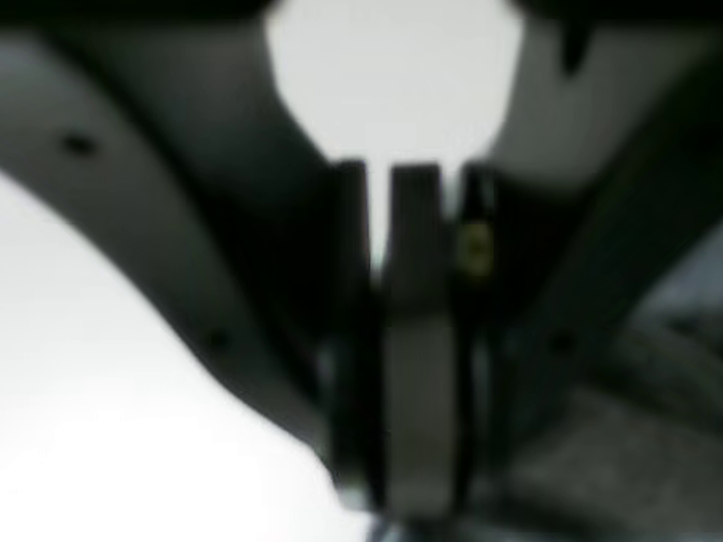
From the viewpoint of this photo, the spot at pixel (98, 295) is 243 mm away.
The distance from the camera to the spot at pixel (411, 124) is 228 mm.
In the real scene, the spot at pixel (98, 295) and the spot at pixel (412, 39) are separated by 110 mm, point to point.
